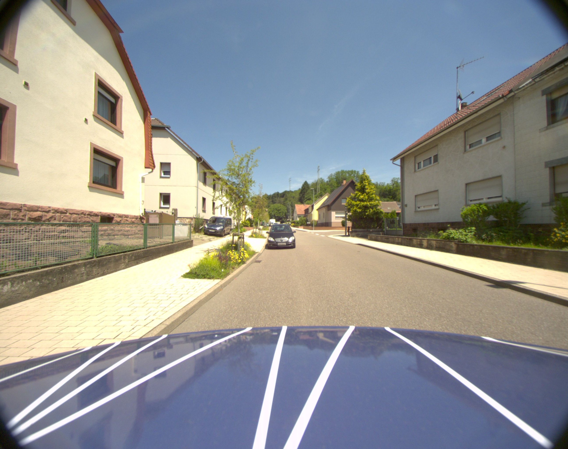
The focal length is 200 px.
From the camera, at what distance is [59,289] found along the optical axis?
4.11 m

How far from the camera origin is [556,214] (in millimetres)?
6759

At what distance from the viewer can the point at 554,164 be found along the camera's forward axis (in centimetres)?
788

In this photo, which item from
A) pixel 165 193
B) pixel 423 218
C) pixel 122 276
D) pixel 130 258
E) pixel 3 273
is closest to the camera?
pixel 3 273

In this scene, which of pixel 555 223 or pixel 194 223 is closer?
pixel 555 223

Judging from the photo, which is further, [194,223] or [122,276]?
[194,223]

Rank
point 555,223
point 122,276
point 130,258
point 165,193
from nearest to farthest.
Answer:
1. point 122,276
2. point 130,258
3. point 555,223
4. point 165,193

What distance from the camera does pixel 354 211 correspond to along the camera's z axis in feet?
64.2

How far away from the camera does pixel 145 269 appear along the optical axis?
6.48 metres

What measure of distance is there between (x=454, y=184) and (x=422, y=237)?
3836mm

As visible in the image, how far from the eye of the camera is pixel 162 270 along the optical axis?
6.53 m

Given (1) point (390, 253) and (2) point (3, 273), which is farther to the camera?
(1) point (390, 253)

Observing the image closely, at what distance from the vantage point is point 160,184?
18019mm

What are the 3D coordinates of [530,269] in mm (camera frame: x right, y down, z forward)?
(7551, 1300, 6146)

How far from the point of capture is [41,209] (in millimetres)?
6123

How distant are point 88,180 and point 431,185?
18.9m

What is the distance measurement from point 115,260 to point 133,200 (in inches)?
229

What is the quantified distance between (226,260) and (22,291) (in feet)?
14.6

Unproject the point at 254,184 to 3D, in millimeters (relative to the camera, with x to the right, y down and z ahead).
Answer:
(-1458, -1982, 9413)

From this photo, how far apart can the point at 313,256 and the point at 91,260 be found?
8.17 metres

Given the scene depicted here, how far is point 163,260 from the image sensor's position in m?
7.91

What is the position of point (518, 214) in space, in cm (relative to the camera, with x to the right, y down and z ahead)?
(1052, -53, 899)

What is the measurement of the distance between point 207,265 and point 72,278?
2811 millimetres
